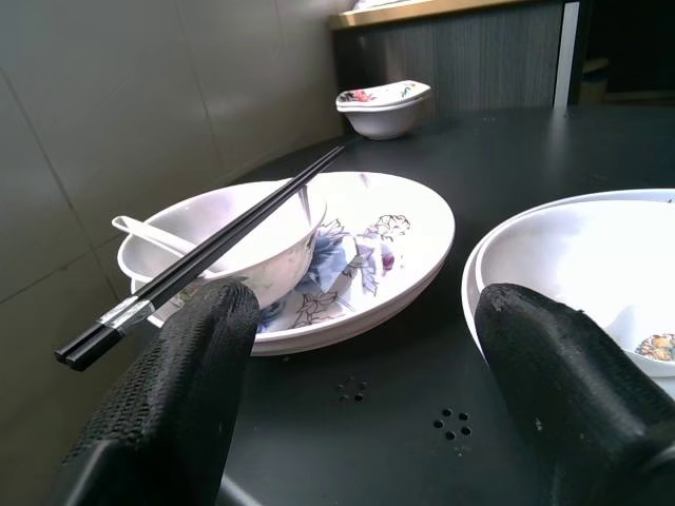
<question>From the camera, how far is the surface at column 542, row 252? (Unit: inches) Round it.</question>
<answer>Approximately 9 inches.</answer>
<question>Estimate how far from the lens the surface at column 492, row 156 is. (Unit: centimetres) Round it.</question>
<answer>Estimated at 49 centimetres.</answer>
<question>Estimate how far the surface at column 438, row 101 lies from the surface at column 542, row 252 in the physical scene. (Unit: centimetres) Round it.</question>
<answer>Roughly 59 centimetres.</answer>
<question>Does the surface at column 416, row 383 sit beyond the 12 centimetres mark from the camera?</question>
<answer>Yes</answer>
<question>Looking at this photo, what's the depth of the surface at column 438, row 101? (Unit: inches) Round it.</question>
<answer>Approximately 29 inches.</answer>
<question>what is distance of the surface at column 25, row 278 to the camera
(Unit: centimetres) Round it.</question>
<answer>About 35 centimetres.</answer>
